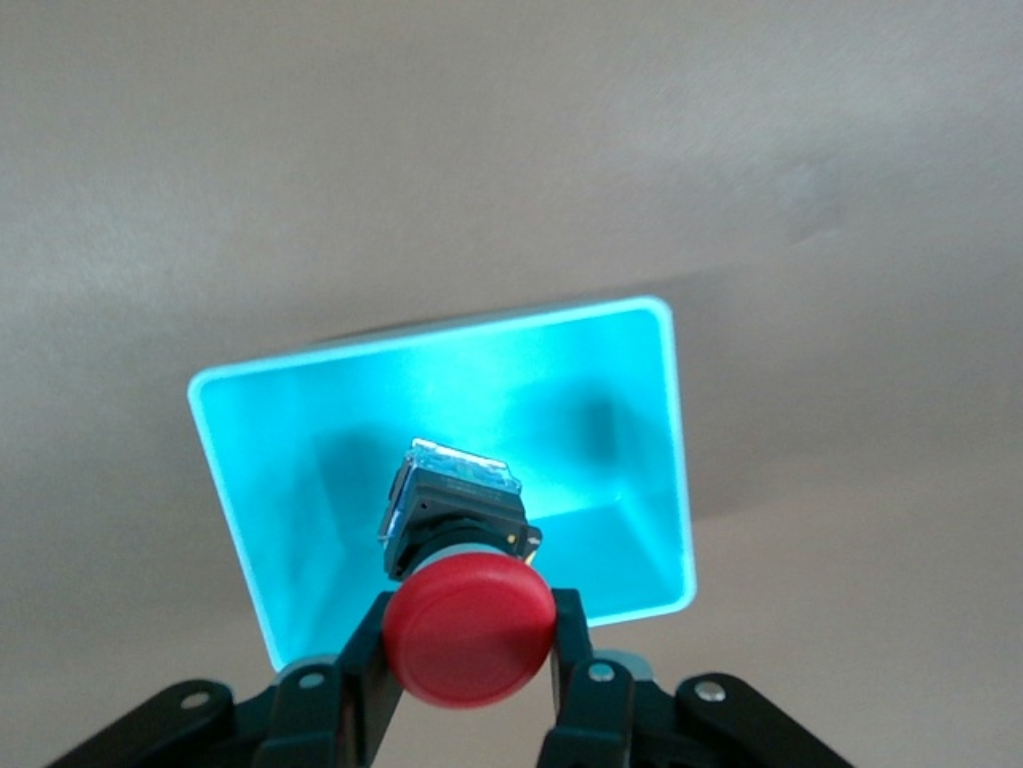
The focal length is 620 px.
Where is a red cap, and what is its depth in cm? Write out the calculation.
Location: (470, 620)
Edges: (386, 644), (555, 616)
Span in the image = sqrt((555 - 386)^2 + (644 - 616)^2) = 171 px
True span ≈ 3.6 cm
Depth = focal length * true span / span in the image = 620 * 3.6 / 171 = 13.1 cm
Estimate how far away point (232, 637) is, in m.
0.279
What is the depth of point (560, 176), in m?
0.239
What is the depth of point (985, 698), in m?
0.319
